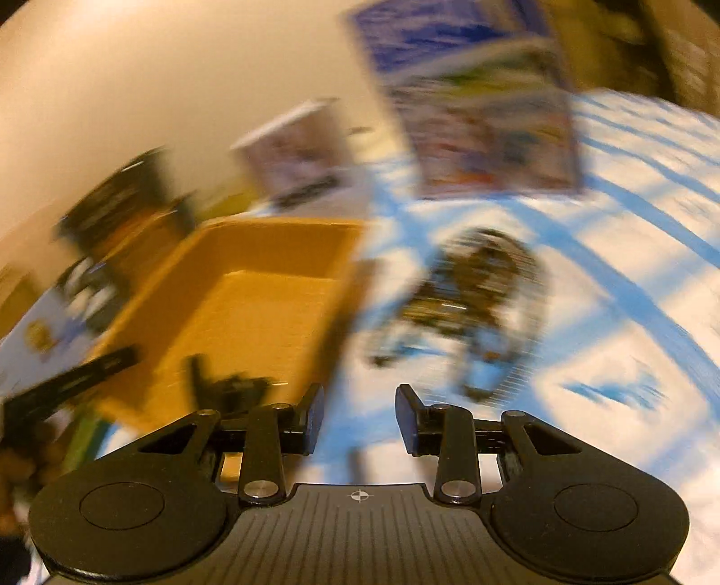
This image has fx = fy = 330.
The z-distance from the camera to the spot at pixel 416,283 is 11.9 inches.
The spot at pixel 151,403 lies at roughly 10.8 inches from the camera.
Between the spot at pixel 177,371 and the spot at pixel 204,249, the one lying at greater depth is the spot at pixel 204,249.
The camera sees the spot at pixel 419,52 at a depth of 11.2 inches.
